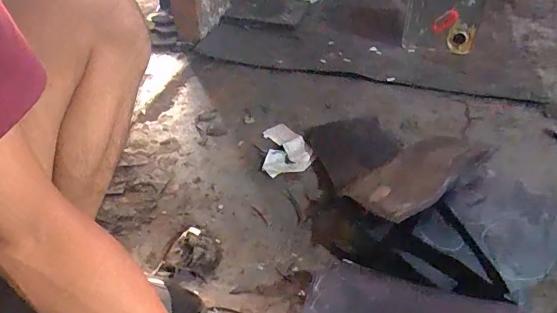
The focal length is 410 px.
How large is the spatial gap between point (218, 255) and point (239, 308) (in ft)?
0.399

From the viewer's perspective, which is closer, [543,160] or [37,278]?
[37,278]

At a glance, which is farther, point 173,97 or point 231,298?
point 173,97

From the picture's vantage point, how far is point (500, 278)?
62.9 centimetres

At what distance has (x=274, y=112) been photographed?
1.263 meters

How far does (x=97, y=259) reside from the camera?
0.343 metres

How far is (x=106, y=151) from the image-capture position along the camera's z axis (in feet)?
1.489

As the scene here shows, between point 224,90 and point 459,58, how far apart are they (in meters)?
0.897

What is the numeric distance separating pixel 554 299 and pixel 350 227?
34.1 cm

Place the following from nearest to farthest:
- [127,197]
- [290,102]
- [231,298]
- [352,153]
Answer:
1. [231,298]
2. [127,197]
3. [352,153]
4. [290,102]

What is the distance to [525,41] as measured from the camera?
1.670 m

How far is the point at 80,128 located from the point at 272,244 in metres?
0.433

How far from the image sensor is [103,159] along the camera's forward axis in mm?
456

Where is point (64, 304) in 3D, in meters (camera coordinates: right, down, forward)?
(-0.173, 0.120, 0.331)

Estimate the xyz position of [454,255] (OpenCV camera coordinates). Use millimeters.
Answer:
(282, 158, 648)

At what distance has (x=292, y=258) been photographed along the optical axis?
0.730 metres

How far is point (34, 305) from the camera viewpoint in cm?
32.9

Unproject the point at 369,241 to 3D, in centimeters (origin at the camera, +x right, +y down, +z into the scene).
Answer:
(15.9, 14.8, 70.6)

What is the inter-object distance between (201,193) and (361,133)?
442 millimetres

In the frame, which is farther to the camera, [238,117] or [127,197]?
[238,117]

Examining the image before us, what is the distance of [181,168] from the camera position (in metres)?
0.934

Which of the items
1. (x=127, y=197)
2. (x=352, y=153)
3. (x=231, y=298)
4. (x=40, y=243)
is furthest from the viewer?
(x=352, y=153)

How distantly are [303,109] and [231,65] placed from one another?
32.1 cm
